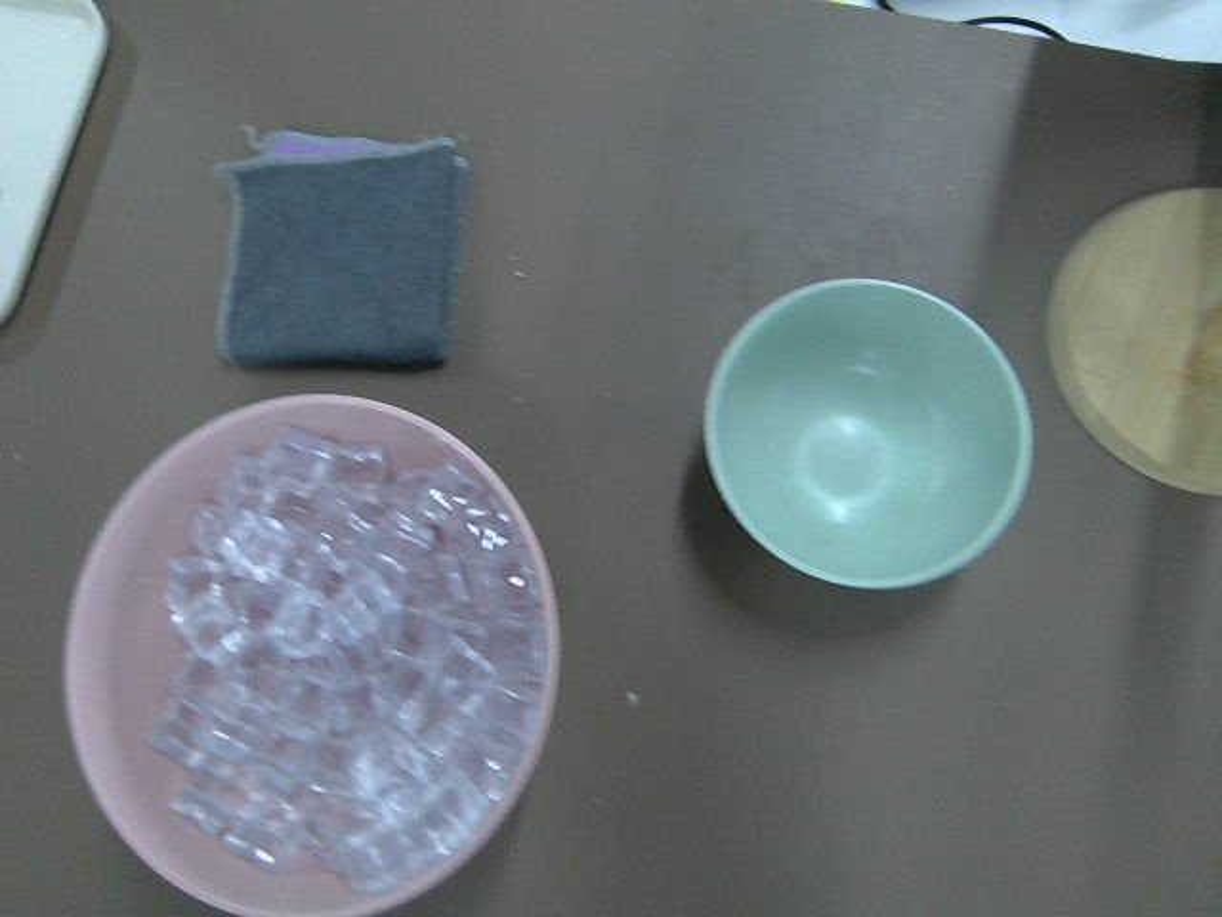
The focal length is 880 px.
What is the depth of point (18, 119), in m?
0.52
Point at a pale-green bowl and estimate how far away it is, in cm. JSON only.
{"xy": [867, 419], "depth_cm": 42.3}
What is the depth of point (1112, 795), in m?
0.39
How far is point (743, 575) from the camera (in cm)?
42.5
